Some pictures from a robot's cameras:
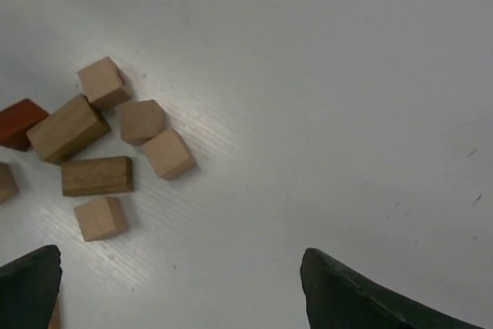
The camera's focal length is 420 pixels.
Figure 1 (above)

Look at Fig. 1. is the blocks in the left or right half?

Left

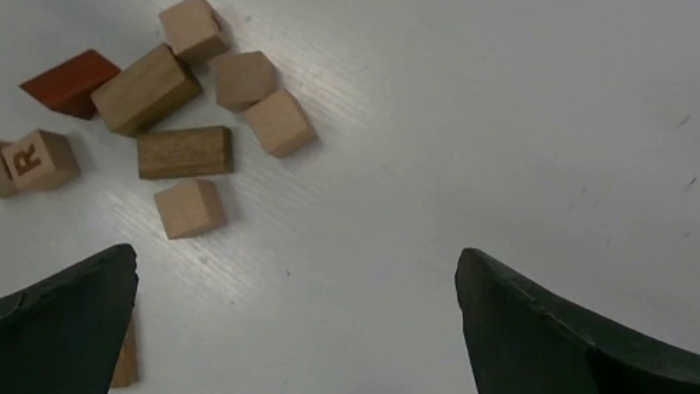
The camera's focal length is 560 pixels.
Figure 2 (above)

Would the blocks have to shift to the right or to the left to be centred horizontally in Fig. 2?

Right

